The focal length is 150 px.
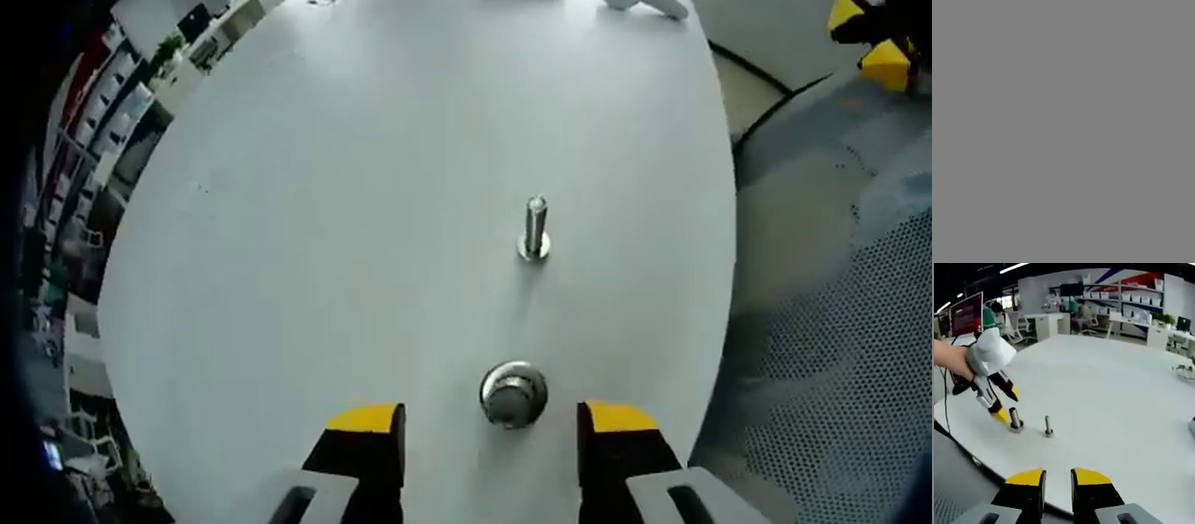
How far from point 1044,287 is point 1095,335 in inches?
119.79

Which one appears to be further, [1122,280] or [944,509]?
[1122,280]

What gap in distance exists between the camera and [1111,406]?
1.484 ft

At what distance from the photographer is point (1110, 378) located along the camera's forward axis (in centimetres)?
59.9

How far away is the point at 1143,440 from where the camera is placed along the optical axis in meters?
0.335

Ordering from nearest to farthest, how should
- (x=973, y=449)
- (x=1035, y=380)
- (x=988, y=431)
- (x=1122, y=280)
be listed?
(x=973, y=449)
(x=988, y=431)
(x=1035, y=380)
(x=1122, y=280)

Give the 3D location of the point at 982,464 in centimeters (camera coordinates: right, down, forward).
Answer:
(-18.8, 16.3, 29.2)

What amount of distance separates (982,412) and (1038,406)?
7.44 inches

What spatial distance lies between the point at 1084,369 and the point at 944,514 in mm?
703

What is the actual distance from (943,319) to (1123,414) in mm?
6264

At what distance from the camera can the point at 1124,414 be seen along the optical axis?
41.8 cm

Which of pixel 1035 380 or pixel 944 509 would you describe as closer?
pixel 944 509

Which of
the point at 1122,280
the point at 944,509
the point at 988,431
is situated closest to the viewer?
the point at 944,509

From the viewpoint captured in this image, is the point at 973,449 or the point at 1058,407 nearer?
the point at 973,449

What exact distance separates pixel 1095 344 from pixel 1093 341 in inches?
3.87

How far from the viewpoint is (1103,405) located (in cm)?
45.6

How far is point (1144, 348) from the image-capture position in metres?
0.971

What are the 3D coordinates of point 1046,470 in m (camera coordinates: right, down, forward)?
(-0.035, 0.156, 0.285)

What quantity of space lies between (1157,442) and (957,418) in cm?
60.9

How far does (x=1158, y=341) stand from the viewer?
2.289 m

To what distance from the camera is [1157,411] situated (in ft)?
1.373

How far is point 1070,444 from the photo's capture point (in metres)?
0.340

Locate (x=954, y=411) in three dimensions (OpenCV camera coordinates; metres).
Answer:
(-0.398, 0.060, 0.455)
